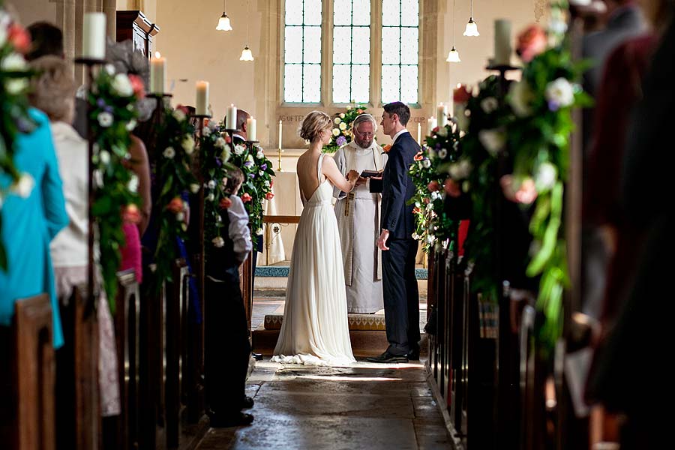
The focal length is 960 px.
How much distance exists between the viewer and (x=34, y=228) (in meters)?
2.70

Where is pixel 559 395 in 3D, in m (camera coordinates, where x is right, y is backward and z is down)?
(0.55, -2.38, 0.42)

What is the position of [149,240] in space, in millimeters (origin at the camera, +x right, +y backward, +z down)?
(-805, -4121, 66)

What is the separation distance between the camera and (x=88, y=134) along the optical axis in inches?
119

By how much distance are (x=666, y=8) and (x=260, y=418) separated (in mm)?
3743

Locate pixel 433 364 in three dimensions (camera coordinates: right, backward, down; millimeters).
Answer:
(636, -6395, 930)

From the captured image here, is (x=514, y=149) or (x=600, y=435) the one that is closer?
(x=600, y=435)

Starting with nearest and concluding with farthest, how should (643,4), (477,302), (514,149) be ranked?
(643,4)
(514,149)
(477,302)

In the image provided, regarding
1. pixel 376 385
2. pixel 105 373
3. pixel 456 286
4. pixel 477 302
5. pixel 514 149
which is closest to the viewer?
pixel 514 149

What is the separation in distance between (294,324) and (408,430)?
2.25 meters

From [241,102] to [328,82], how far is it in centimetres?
135

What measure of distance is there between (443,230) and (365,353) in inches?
92.1

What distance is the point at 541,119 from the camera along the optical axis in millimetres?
2340

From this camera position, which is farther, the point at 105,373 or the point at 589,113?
the point at 105,373

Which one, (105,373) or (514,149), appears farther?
(105,373)

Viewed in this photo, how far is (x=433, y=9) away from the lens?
14172 mm

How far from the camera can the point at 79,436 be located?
115 inches

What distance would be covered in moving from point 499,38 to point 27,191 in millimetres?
1645

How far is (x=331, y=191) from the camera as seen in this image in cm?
717

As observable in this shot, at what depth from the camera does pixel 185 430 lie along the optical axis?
4.57 metres

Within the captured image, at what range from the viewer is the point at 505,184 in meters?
2.56

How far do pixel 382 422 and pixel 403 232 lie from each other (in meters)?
2.12

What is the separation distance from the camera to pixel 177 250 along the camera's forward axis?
438 centimetres
